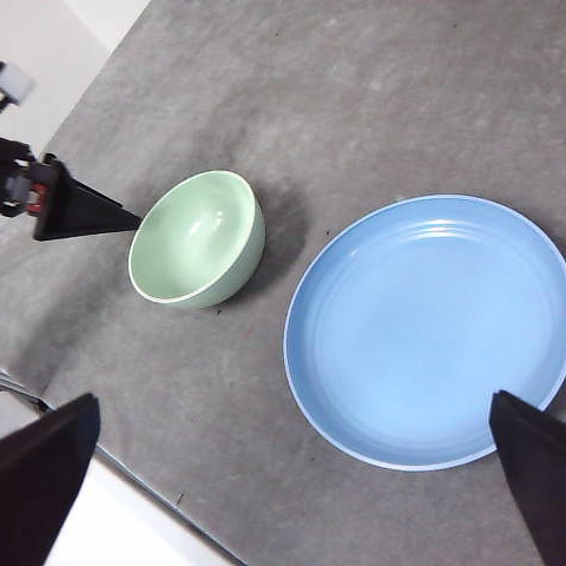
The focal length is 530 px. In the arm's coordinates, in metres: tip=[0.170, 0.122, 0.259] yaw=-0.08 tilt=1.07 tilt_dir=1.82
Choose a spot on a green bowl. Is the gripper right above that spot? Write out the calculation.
Green bowl: pixel (198, 236)
Where the gripper would land: (512, 554)
Gap right in the picture ≈ -0.234 m
Gap up in the picture ≈ 0.298 m
Picture right, in the arm's axes = (cos(yaw), sin(yaw)) = (cos(-0.08), sin(-0.08)) = (0.997, -0.080)
Picture up, in the arm's axes = (-sin(yaw), cos(yaw)) = (0.080, 0.997)
Move = gap right · picture right + gap up · picture up = -0.234 · (0.997, -0.080) + 0.298 · (0.080, 0.997) = (-0.209, 0.316) m
Target = tip + move = (0.170, 0.122) + (-0.209, 0.316) = (-0.039, 0.438) m
Distance to move = √((-0.209)² + 0.316²) = 0.379 m
Lined up (within 0.02 m)? 0.379 ≥ 0.02, so no
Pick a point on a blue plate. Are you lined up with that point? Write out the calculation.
Blue plate: pixel (433, 329)
Where the gripper would land: (512, 554)
Gap right in the picture ≈ -0.019 m
Gap up in the picture ≈ 0.140 m
Picture right, in the arm's axes = (cos(yaw), sin(yaw)) = (cos(-0.08), sin(-0.08)) = (0.997, -0.080)
Picture up, in the arm's axes = (-sin(yaw), cos(yaw)) = (0.080, 0.997)
Move = gap right · picture right + gap up · picture up = -0.019 · (0.997, -0.080) + 0.140 · (0.080, 0.997) = (-0.008, 0.141) m
Target = tip + move = (0.170, 0.122) + (-0.008, 0.141) = (0.162, 0.263) m
Distance to move = √((-0.008)² + 0.141²) = 0.141 m
Lined up (within 0.02 m)? 0.141 ≥ 0.02, so no
